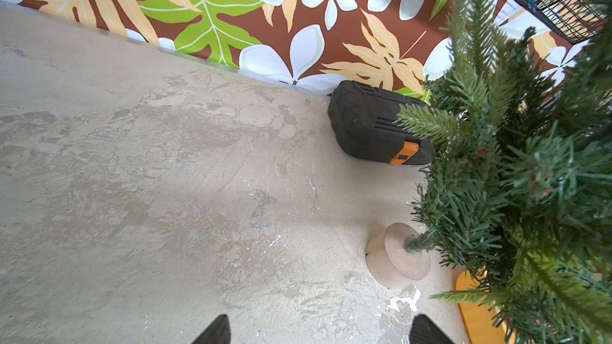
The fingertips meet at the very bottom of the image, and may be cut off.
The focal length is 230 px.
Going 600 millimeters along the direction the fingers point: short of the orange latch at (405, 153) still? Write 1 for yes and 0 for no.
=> 0
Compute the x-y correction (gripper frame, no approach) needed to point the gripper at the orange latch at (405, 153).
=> right: 159 millimeters; down: 44 millimeters
